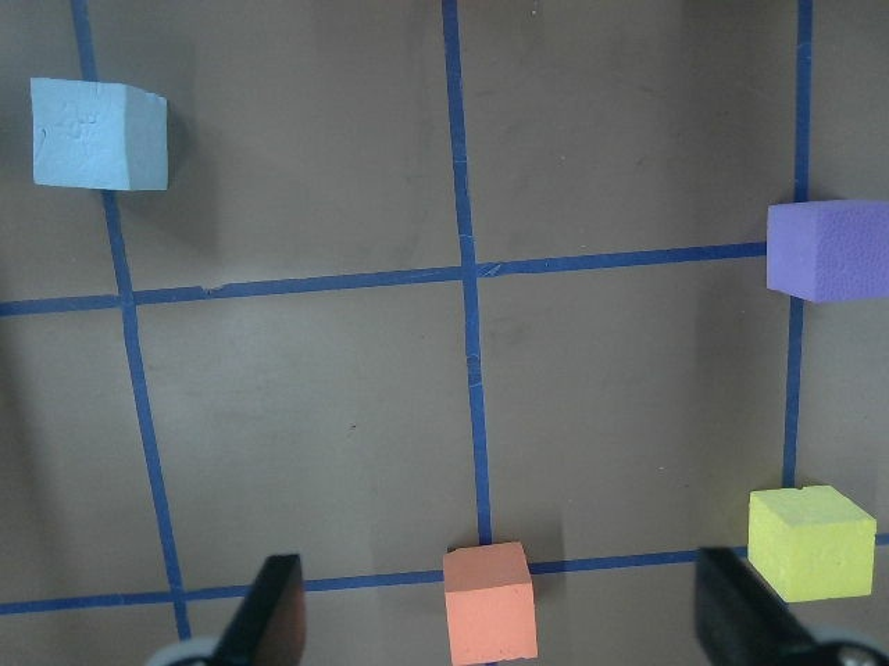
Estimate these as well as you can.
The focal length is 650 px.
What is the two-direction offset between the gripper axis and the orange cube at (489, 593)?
1.6 cm right / 15.2 cm down

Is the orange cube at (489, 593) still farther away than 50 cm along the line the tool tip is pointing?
no

